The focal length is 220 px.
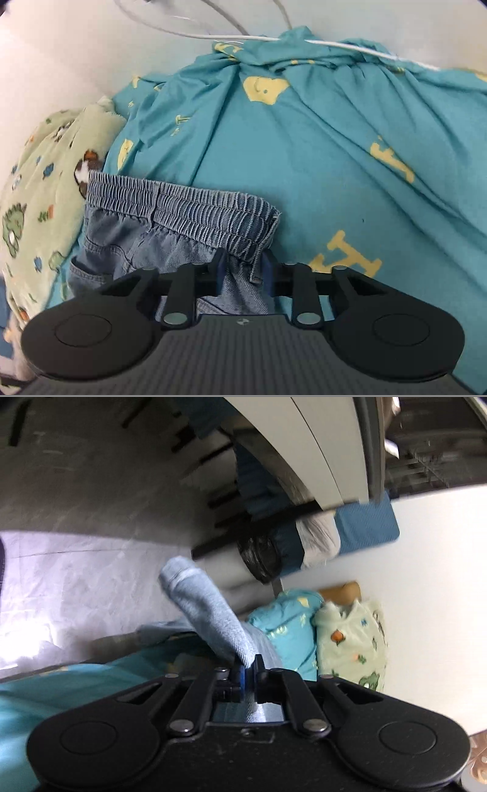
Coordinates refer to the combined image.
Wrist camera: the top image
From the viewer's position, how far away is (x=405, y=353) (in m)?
0.034

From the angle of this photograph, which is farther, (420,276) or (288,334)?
(420,276)

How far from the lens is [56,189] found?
0.442 meters

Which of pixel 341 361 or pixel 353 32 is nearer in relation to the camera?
pixel 341 361

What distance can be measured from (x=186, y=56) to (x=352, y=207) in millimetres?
445

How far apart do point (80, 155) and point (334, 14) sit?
0.539 m

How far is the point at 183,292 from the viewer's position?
70 millimetres

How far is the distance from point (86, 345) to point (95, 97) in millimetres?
1286

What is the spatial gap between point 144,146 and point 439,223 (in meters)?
0.399

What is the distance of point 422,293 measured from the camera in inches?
4.23

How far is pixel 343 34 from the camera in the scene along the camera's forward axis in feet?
0.681

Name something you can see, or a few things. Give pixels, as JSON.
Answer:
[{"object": "elastic waistband", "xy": [182, 197]}, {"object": "white cable", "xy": [350, 47]}, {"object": "denim shorts", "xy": [171, 219]}]

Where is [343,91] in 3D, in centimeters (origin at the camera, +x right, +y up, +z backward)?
(9.7, 10.4, -19.2)

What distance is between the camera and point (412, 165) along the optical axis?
0.441 feet

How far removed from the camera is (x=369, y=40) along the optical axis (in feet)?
0.630

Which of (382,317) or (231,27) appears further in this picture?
(231,27)

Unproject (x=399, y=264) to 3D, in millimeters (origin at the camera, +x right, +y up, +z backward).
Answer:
(105, -46, -124)

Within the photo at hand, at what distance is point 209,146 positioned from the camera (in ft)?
0.870
